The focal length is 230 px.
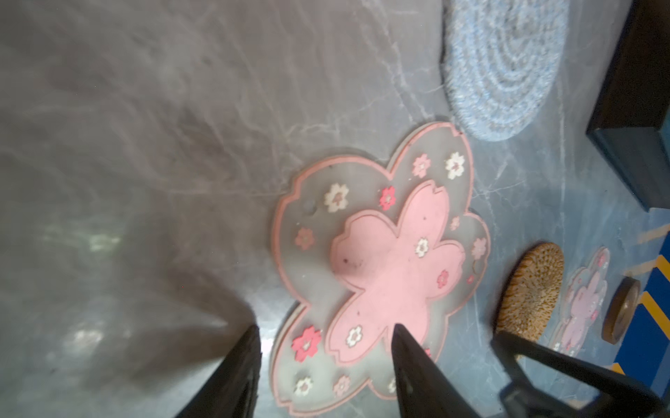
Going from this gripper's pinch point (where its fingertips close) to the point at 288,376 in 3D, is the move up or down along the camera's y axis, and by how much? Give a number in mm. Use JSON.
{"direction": "down", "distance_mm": 23}

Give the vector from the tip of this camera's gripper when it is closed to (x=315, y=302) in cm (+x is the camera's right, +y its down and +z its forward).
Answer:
(-0.4, -0.9, 1.2)

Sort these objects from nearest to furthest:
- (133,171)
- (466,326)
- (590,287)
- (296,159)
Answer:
(133,171)
(296,159)
(466,326)
(590,287)

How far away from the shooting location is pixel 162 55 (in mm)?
66

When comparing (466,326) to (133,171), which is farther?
(466,326)

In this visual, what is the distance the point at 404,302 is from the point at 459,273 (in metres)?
0.05

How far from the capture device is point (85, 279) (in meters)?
0.07

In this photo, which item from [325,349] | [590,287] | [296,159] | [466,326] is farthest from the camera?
[590,287]

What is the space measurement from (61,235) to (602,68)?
13.67 inches

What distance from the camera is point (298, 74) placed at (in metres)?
0.08

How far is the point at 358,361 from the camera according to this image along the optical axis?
0.13 m

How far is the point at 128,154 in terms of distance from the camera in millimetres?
66

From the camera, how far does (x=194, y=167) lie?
75 mm

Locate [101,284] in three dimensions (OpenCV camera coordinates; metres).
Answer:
(-0.066, 0.022, 0.069)

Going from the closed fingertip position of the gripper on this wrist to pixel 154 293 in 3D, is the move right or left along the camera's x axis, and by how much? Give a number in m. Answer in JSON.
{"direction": "left", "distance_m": 0.055}

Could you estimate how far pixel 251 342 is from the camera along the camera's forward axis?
83mm

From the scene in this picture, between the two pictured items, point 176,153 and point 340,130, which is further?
point 340,130

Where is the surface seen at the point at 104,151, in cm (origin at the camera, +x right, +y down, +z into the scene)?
(-6.0, -1.4, 6.4)

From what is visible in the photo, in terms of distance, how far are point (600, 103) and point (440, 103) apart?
198 millimetres

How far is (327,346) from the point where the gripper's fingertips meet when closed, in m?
0.02

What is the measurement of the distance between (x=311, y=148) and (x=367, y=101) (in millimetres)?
31

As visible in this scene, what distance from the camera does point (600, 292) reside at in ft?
1.04

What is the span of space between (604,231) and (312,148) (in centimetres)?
39.7

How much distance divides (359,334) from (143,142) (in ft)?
0.39

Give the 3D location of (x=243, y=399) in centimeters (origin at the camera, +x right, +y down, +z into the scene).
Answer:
(-2.8, 6.1, 7.9)

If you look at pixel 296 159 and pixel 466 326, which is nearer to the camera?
pixel 296 159

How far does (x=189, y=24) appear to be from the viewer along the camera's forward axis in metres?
0.07
